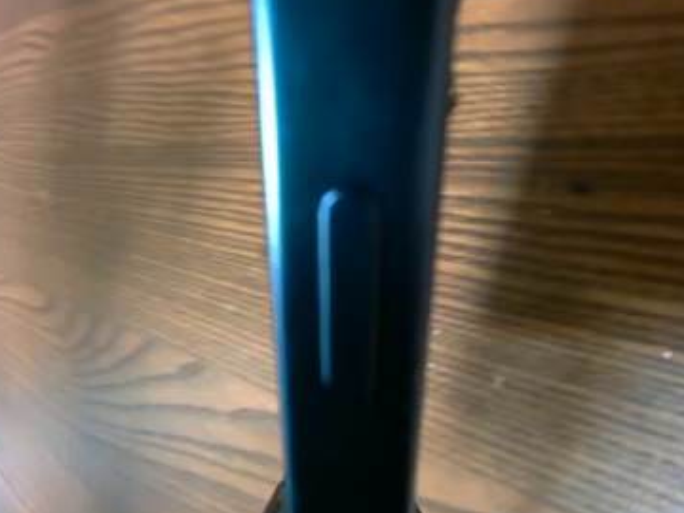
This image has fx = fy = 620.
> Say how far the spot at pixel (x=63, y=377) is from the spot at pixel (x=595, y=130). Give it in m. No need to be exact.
0.37
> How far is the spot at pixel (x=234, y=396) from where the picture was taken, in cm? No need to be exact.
25
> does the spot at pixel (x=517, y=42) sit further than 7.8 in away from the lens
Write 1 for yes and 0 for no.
0
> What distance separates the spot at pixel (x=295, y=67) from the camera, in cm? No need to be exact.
4
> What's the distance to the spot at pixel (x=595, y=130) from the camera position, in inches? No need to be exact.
5
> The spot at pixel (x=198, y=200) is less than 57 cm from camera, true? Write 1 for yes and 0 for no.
1
